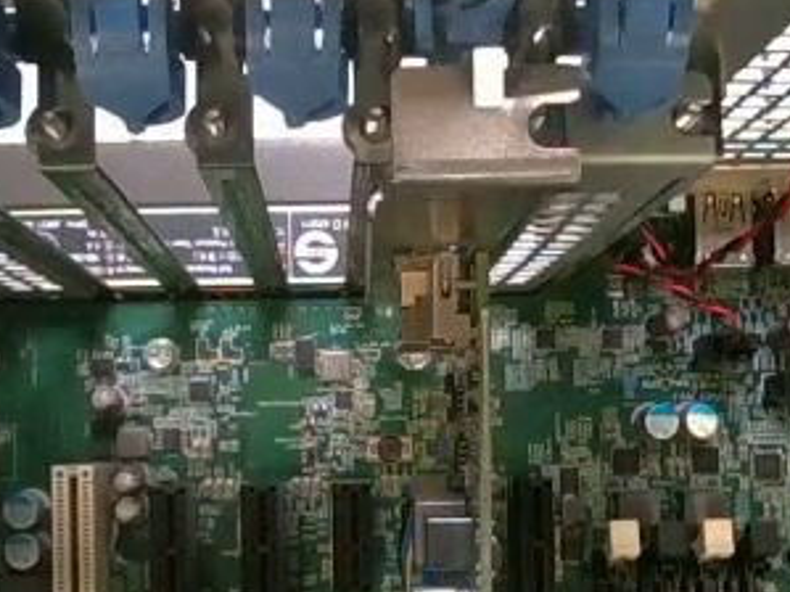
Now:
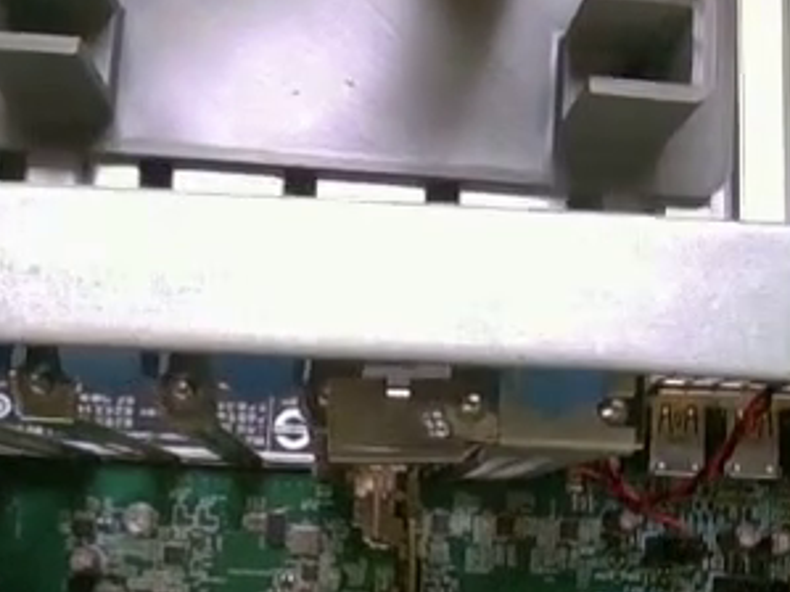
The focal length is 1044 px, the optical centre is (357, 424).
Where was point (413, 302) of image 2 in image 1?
out of view
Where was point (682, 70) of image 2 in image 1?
out of view
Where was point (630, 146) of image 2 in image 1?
out of view
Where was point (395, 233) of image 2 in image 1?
out of view
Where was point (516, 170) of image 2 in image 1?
out of view
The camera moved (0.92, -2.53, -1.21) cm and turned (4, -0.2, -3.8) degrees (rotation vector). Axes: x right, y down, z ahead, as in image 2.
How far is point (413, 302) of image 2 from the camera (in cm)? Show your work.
Match in image 1: out of view, so can't triangulate
Depth by eye ≈ 10.6 cm
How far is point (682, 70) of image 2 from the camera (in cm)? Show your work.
Match in image 1: out of view, so can't triangulate
Depth by eye ≈ 25.6 cm
